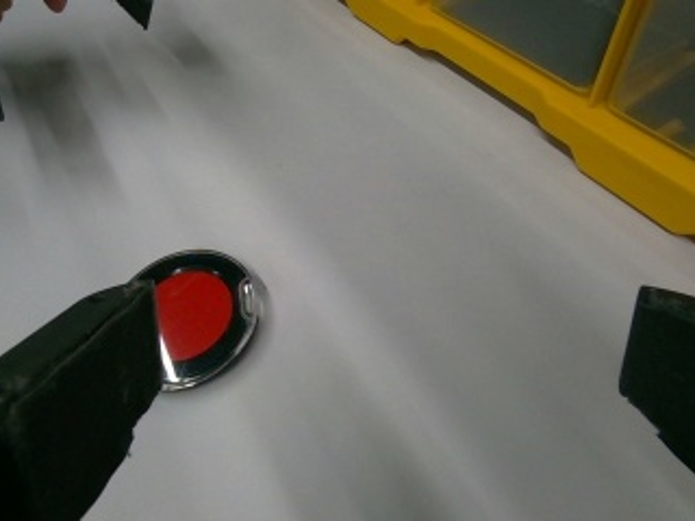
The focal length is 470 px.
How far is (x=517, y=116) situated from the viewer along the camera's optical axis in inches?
9.54

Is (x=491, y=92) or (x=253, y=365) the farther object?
(x=491, y=92)

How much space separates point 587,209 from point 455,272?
0.067m

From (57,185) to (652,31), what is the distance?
0.922 ft

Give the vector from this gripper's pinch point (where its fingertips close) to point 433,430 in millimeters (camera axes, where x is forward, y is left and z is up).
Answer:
(45, -21, -48)

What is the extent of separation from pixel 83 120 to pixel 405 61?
7.70 inches

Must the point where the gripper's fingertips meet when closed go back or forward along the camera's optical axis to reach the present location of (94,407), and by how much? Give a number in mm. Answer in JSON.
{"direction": "back", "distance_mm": 45}

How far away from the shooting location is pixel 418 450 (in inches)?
6.08

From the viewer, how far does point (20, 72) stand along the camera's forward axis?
319mm

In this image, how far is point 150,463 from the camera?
0.160 meters

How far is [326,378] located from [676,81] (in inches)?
6.68

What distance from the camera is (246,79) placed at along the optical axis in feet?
0.941

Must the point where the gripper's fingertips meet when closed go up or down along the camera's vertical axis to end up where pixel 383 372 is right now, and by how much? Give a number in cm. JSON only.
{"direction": "down", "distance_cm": 3.2}

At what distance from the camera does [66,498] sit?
61mm

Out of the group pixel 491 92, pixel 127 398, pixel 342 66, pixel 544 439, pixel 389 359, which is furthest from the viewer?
pixel 342 66

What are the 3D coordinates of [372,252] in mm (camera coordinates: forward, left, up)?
(202, -11, 3)

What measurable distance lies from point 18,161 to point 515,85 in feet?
0.895

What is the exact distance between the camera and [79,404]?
0.064 m

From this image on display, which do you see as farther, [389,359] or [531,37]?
[531,37]

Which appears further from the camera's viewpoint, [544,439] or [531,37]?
[531,37]

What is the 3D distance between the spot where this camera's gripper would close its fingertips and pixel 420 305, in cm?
7.6

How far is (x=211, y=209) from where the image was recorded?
0.227m

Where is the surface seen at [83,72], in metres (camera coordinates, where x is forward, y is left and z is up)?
(0.311, 0.177, 0.126)

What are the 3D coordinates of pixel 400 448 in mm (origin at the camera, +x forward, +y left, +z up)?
(155, -18, -62)

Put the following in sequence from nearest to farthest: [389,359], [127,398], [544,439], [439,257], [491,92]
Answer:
[127,398] → [544,439] → [389,359] → [439,257] → [491,92]

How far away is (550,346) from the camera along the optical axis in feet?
0.559

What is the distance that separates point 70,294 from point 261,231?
0.089 metres
